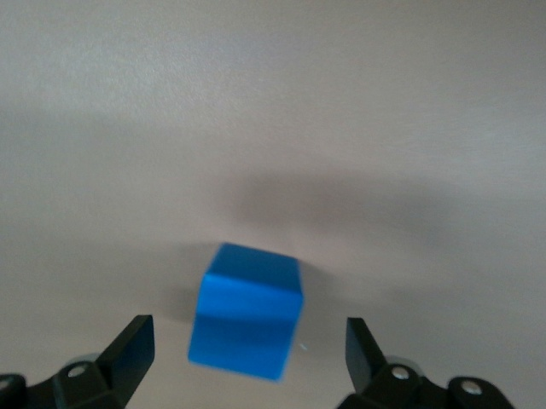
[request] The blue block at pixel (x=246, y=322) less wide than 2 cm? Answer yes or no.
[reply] no
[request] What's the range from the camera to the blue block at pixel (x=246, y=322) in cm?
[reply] 16.2
